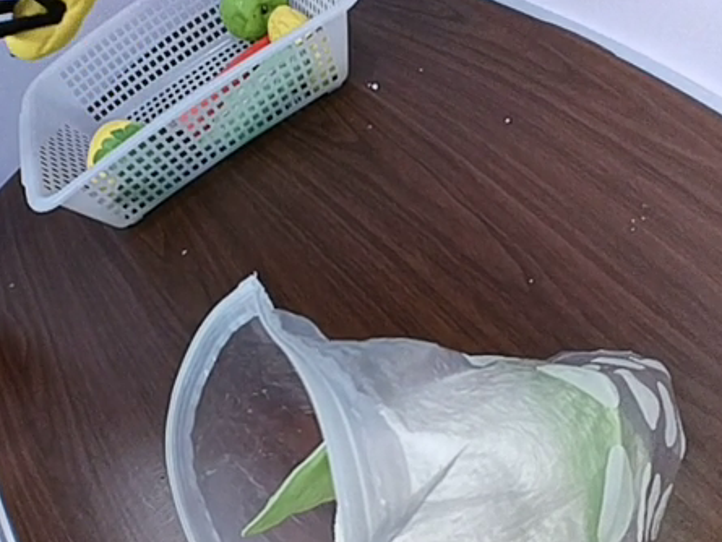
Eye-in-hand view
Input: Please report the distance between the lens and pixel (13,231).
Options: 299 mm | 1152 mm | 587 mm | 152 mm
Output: 587 mm
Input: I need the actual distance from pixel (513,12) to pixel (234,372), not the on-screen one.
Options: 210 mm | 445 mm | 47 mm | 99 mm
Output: 445 mm
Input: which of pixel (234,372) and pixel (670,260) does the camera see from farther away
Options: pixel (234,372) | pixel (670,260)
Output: pixel (234,372)
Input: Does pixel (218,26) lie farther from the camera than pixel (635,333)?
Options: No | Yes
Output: Yes
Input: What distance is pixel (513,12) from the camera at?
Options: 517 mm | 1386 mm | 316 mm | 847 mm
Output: 517 mm
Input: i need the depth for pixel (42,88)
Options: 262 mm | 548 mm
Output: 548 mm
